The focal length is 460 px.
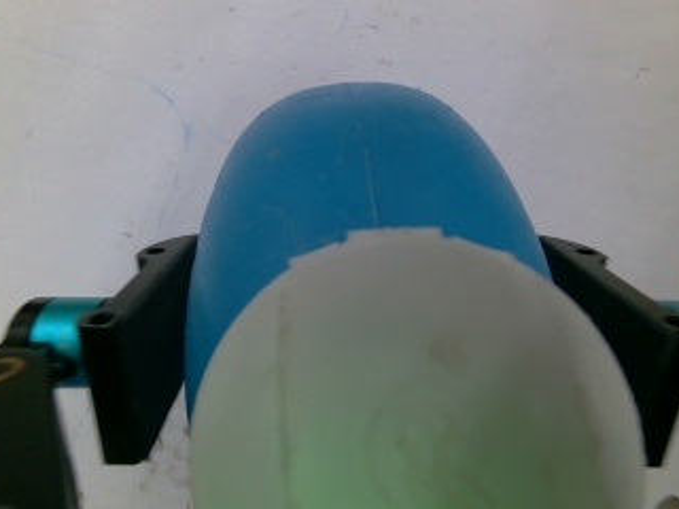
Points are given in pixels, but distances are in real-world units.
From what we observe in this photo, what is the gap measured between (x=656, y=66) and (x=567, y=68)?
45 mm

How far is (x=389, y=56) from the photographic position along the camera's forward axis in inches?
9.31

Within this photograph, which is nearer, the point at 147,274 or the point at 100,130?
the point at 147,274

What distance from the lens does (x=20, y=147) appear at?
0.746 ft

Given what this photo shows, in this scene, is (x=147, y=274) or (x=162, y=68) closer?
(x=147, y=274)

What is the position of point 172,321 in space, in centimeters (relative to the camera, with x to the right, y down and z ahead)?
(-3.3, 1.3, 9.1)

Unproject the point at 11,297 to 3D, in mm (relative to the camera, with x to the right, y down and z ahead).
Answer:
(-162, 21, 219)

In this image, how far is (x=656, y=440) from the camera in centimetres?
7.7

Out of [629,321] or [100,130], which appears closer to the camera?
[629,321]

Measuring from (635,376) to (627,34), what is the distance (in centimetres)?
23.2

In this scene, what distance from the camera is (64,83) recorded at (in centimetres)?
23.1

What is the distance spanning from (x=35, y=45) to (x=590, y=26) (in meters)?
0.29

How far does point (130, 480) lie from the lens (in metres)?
0.21

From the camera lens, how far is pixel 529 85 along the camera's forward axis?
0.776 ft

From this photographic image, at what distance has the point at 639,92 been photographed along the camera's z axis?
0.779 feet

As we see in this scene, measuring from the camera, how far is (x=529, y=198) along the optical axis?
0.23 meters

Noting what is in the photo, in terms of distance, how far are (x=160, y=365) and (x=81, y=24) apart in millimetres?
230
